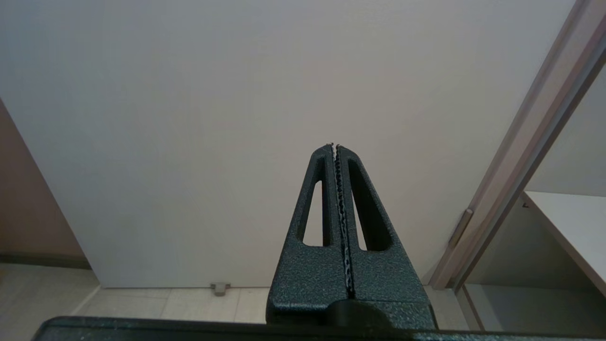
Quick one: depth of the spot at pixel (168, 279)? Report lengths in millimetres. Leave out the unit.
834
What's the z-distance of the spot at pixel (139, 108) from the camera? Report lengths in millimetres. Leave out the unit.
537
Camera-to-spot at pixel (58, 305) range? Report lengths in millimetres. Leave out the unit.
811
The spot at pixel (33, 218): more than 2000 millimeters from the lens or not?
nope
